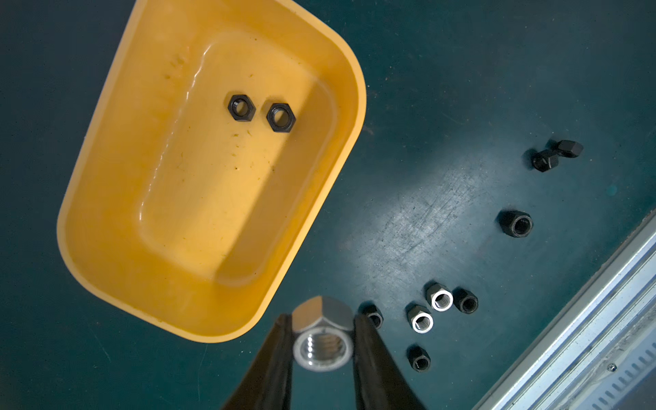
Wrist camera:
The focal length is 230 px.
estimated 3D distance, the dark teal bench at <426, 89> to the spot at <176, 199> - 27 centimeters
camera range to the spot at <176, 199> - 23 centimeters
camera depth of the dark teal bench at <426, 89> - 22 centimeters
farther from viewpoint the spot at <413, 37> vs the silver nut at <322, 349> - the spot at <413, 37>
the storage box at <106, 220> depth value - 20 centimeters
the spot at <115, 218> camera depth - 21 centimeters
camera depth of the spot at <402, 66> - 22 centimeters
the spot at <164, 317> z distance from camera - 19 centimeters
